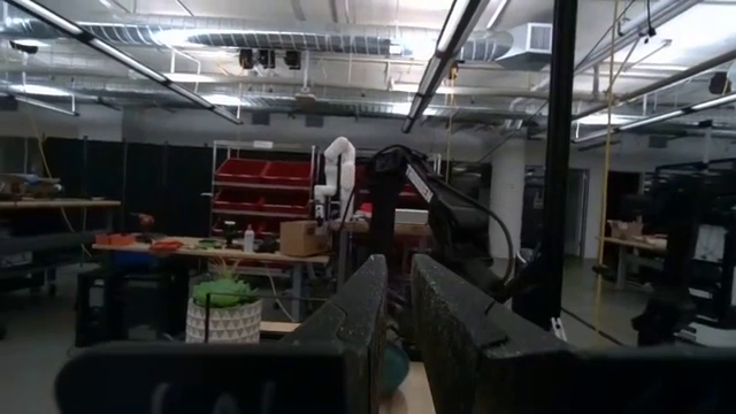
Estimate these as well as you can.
Q: Tell me how far into the scene pixel (50, 108) sits, measured from the camera. Roughly is fine.
A: Roughly 460 centimetres.
Q: what is distance of pixel (107, 156) to the camera
Roughly is fine.
A: Roughly 395 centimetres.
Q: depth check: pixel (581, 365) beyond pixel (282, 179)? Reply YES or NO.
A: NO.
Q: What's the camera's distance to pixel (328, 158)? Roughly is fine.
A: Roughly 267 centimetres.
Q: depth of pixel (282, 284)
Roughly is fine.
A: Roughly 342 centimetres.
Q: Distance of pixel (50, 108) relative to pixel (81, 61)? Roughly is fine.
A: Roughly 93 centimetres.
Q: What's the distance from my viewpoint to pixel (81, 61)? Roughly is fine.
A: Roughly 418 centimetres.
